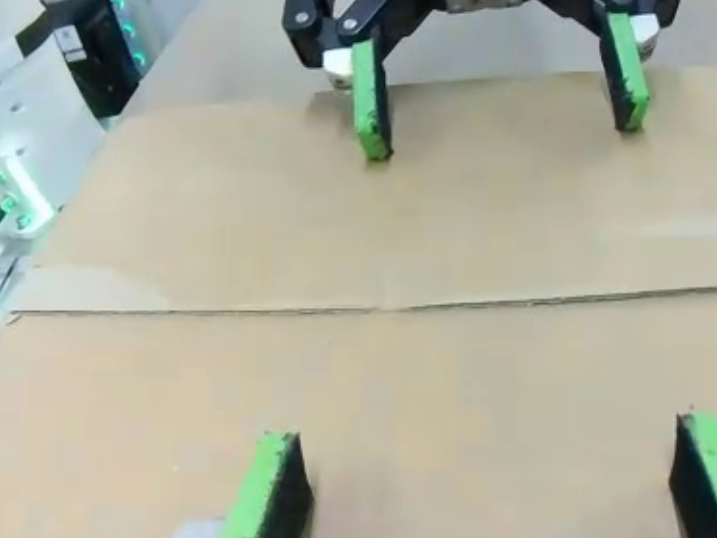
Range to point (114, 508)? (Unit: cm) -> 14.8 cm
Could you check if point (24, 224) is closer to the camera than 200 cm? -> Yes
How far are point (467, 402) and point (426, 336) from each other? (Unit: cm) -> 2.3 cm
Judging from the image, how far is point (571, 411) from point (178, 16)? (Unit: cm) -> 236.1 cm
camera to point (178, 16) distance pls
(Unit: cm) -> 223.4 cm
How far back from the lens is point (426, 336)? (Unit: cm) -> 17.4 cm
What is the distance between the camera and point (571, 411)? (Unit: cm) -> 15.1 cm
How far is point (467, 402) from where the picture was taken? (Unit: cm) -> 15.8 cm
